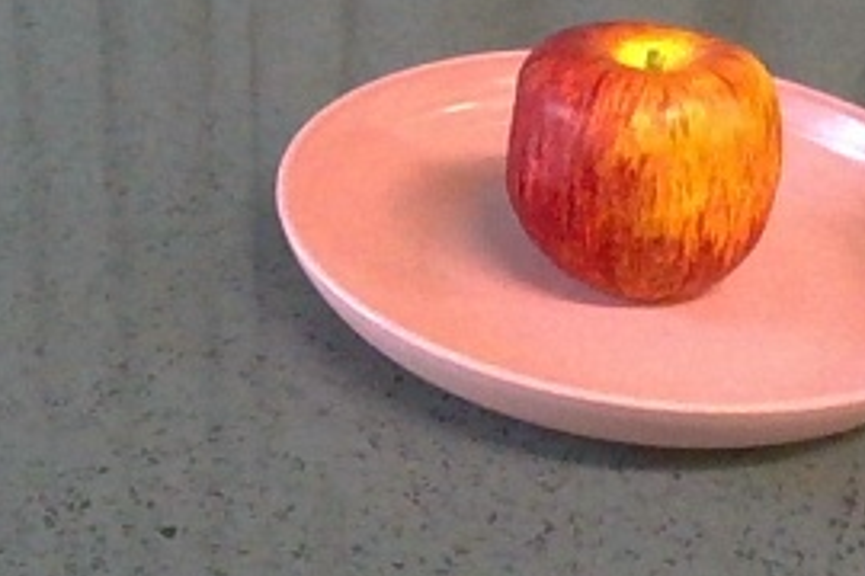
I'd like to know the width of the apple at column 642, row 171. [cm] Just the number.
6.4

